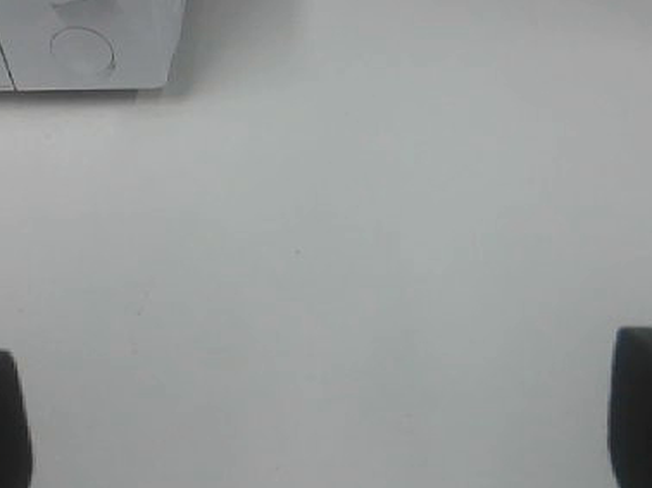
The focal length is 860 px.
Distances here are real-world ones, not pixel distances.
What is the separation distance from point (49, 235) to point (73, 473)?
0.14 meters

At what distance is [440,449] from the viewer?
39.0 centimetres

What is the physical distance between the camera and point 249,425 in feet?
1.29

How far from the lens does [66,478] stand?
373mm

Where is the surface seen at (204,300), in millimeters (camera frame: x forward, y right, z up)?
(434, -61, -28)

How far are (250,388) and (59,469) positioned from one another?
89mm

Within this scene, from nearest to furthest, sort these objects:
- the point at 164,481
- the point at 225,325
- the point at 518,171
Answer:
the point at 164,481, the point at 225,325, the point at 518,171

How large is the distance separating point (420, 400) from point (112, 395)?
0.460ft

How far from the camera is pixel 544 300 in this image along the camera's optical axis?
0.45 m

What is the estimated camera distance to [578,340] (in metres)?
0.43

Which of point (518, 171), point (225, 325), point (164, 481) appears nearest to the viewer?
point (164, 481)

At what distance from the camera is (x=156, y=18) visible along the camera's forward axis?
47.9 cm

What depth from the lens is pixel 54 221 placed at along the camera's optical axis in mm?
463

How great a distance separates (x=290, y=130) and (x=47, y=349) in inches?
7.63

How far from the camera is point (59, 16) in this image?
1.558 ft

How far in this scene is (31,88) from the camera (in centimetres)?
51.6

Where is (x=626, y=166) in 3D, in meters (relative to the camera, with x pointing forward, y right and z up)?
(0.514, 0.177, 0.046)

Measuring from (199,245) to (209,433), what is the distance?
0.11m

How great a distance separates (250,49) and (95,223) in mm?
175

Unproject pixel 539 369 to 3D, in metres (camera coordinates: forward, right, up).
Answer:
(0.419, 0.101, -0.059)

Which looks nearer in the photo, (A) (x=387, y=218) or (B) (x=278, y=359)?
(B) (x=278, y=359)

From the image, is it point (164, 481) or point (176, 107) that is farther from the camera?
point (176, 107)

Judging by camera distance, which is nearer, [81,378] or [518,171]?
[81,378]
